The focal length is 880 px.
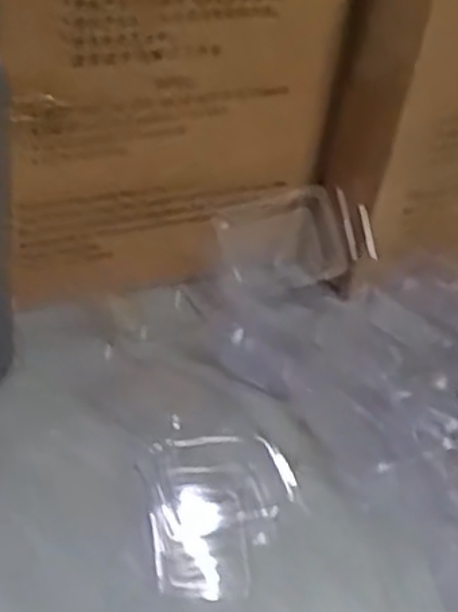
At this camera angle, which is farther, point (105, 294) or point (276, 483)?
point (105, 294)

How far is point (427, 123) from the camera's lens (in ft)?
2.250

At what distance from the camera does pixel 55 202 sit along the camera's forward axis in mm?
655

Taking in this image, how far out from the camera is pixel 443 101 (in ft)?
2.226

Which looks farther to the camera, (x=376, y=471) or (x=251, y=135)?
(x=251, y=135)

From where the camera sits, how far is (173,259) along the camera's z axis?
0.726 metres

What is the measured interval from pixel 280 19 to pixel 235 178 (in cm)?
11.9

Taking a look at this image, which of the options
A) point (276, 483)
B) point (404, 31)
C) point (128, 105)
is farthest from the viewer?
point (404, 31)

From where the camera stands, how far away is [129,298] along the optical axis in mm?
704

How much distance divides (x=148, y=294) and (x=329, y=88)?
0.690 ft

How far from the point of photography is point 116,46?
0.591 m

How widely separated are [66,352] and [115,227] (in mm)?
106

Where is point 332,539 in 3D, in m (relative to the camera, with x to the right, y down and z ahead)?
(0.064, 0.144, 0.538)

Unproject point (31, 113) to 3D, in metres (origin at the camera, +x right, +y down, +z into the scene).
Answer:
(-0.131, -0.126, 0.590)

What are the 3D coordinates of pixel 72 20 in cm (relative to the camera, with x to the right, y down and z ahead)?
(-9.9, -17.7, 57.1)

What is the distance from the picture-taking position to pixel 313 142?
0.727 metres

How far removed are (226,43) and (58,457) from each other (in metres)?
0.317

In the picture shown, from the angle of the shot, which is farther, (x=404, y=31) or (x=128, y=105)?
(x=404, y=31)

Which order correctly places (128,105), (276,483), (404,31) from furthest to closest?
(404,31) > (128,105) > (276,483)

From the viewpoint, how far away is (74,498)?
0.543 m

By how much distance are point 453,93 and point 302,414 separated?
0.849ft

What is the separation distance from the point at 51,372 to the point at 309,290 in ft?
0.706

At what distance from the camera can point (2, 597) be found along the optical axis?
0.470m
